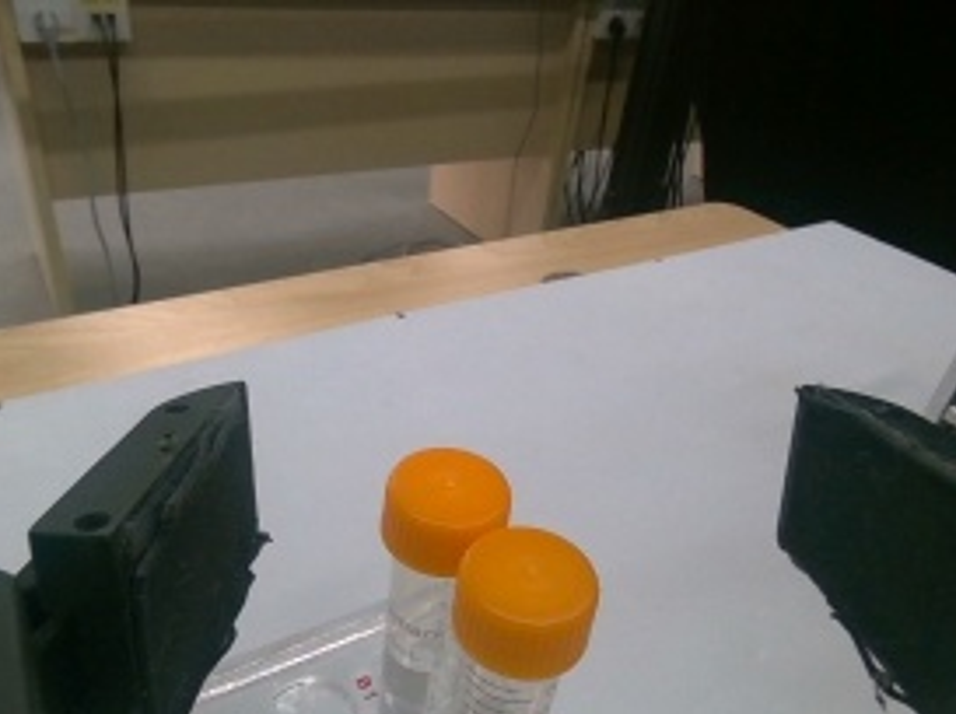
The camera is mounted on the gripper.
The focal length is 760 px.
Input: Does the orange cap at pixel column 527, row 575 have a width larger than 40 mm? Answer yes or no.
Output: No.
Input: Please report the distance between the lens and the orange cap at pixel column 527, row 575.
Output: 109 mm.
